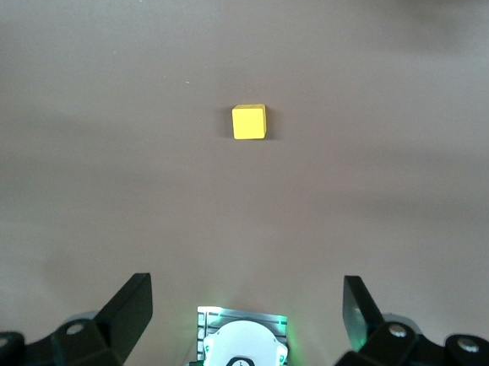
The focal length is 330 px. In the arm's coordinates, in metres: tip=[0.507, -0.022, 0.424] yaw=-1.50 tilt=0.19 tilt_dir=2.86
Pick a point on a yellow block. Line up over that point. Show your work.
Yellow block: at (248, 116)
Spot straight below the gripper: (280, 127)
Offset right in the picture ≈ -0.049 m
Offset up in the picture ≈ 0.026 m
Picture right, in the arm's axes = (cos(yaw), sin(yaw)) = (cos(-1.50), sin(-1.50)) = (0.071, -0.997)
Picture up, in the arm's axes = (-sin(yaw), cos(yaw)) = (0.997, 0.071)
Move = offset right × picture right + offset up × picture up = -0.049 × (0.071, -0.997) + 0.026 × (0.997, 0.071) = (0.022, 0.051) m
Target = tip + move = (0.507, -0.022) + (0.022, 0.051) = (0.529, 0.029) m
Distance to move = √(0.022² + 0.051²) = 0.056 m
Already lined up (within 0.02 m)? 0.056 ≥ 0.02, so no
